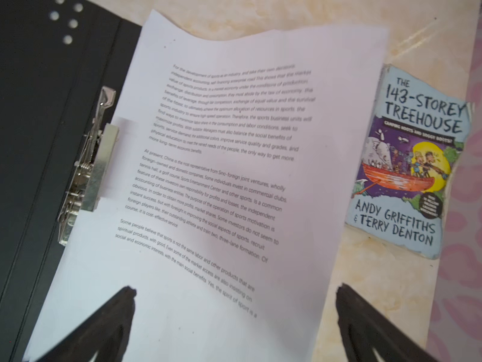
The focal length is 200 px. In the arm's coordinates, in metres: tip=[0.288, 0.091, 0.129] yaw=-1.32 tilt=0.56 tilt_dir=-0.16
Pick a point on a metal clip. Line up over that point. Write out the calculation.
Metal clip: at (102, 141)
Where the gripper would land: (204, 239)
Offset right in the picture ≈ -0.087 m
Offset up in the picture ≈ 0.085 m
Picture right, in the arm's axes = (cos(yaw), sin(yaw)) = (cos(-1.32), sin(-1.32)) = (0.248, -0.969)
Picture up, in the arm's axes = (-sin(yaw), cos(yaw)) = (0.969, 0.248)
Move = offset right × picture right + offset up × picture up = -0.087 × (0.248, -0.969) + 0.085 × (0.969, 0.248) = (0.061, 0.105) m
Target = tip + move = (0.288, 0.091) + (0.061, 0.105) = (0.349, 0.196) m
Distance to move = √(0.061² + 0.105²) = 0.121 m
Lined up to begin with (within 0.02 m)? 0.121 ≥ 0.02, so no
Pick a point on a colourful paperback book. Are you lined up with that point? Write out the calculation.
Colourful paperback book: at (421, 121)
Where the gripper would land: (204, 239)
Offset right in the picture ≈ 0.269 m
Offset up in the picture ≈ 0.128 m
Picture right, in the arm's axes = (cos(yaw), sin(yaw)) = (cos(-1.32), sin(-1.32)) = (0.248, -0.969)
Picture up, in the arm's axes = (-sin(yaw), cos(yaw)) = (0.969, 0.248)
Move = offset right × picture right + offset up × picture up = 0.269 × (0.248, -0.969) + 0.128 × (0.969, 0.248) = (0.191, -0.229) m
Target = tip + move = (0.288, 0.091) + (0.191, -0.229) = (0.479, -0.138) m
Distance to move = √(0.191² + (-0.229)²) = 0.298 m
Lined up (within 0.02 m)? 0.298 ≥ 0.02, so no
